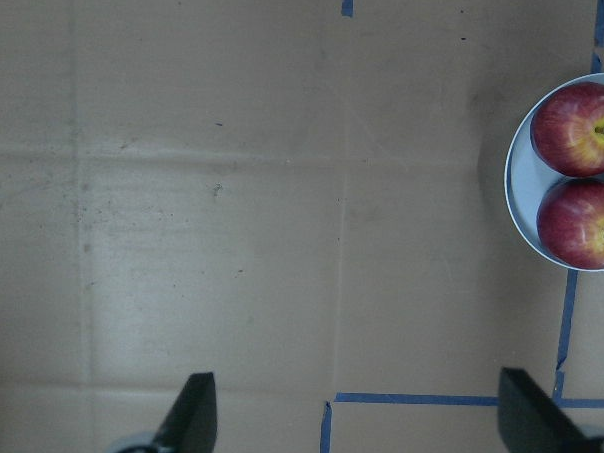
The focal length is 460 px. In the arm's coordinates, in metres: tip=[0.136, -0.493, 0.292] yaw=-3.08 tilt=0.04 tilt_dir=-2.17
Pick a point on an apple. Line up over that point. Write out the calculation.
Apple: at (585, 124)
Spot straight below the gripper: (327, 253)
Offset right in the picture ~ 0.204 m
Offset up in the picture ~ 0.111 m
Picture right, in the arm's axes = (cos(yaw), sin(yaw)) = (cos(-3.08), sin(-3.08)) = (-0.998, -0.062)
Picture up, in the arm's axes = (-sin(yaw), cos(yaw)) = (0.062, -0.998)
Move = offset right * picture right + offset up * picture up = 0.204 * (-0.998, -0.062) + 0.111 * (0.062, -0.998) = (-0.197, -0.123) m
New position = tip + move = (0.136, -0.493) + (-0.197, -0.123) = (-0.061, -0.616) m
Length of the move = sqrt((-0.197)**2 + (-0.123)**2) = 0.232 m
Lined up before the move (within 0.02 m)? 0.232 >= 0.02, so no
